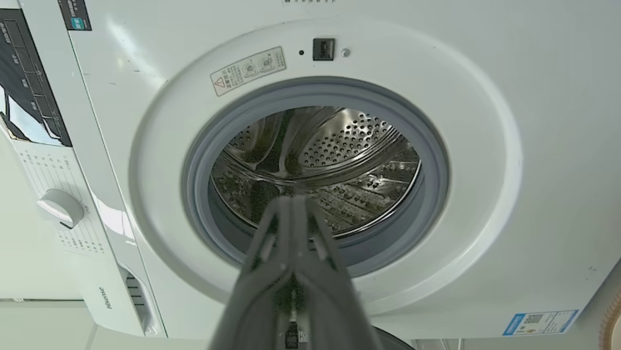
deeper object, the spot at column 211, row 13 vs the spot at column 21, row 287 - The spot at column 21, row 287.
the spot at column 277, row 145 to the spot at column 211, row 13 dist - 55.8 cm.
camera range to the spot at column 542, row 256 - 60.5 cm.
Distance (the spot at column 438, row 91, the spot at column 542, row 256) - 32.5 cm.
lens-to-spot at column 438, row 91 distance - 45.3 cm.
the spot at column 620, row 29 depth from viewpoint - 40.8 cm.
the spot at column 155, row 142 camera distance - 46.7 cm.
